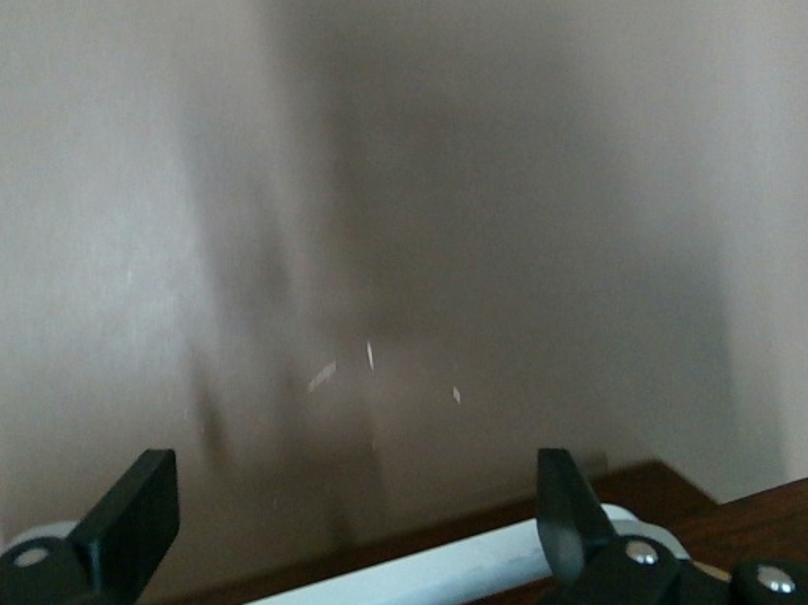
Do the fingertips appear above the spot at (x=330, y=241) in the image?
no
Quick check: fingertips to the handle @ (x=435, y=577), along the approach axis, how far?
2.0 cm
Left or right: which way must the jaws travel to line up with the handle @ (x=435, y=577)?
right
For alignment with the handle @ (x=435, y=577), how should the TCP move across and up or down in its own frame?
2.3 cm right and 4.6 cm down
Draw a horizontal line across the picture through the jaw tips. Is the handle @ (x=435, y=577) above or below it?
below
